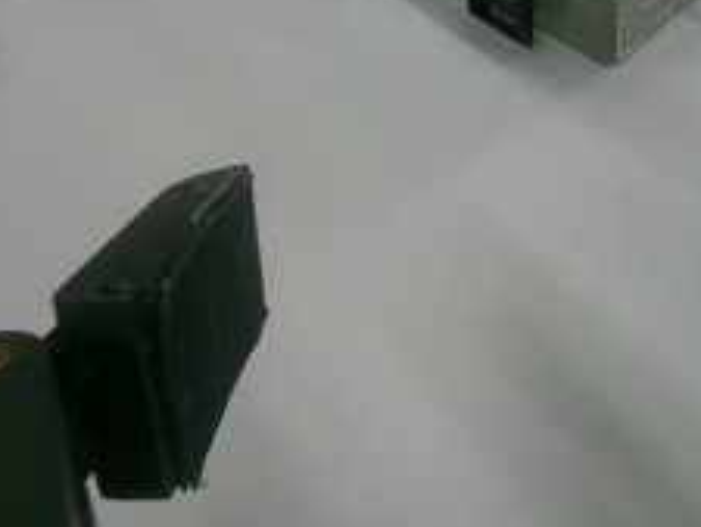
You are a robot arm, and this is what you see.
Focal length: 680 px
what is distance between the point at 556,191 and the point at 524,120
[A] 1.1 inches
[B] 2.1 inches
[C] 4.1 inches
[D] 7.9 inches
A
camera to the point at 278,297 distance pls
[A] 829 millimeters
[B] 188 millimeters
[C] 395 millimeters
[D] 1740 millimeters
B
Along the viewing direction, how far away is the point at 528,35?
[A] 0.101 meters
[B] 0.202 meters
B
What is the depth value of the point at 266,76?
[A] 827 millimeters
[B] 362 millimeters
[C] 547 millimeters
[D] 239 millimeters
D
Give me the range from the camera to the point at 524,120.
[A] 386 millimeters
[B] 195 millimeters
B
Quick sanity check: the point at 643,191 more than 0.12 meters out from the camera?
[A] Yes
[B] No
A
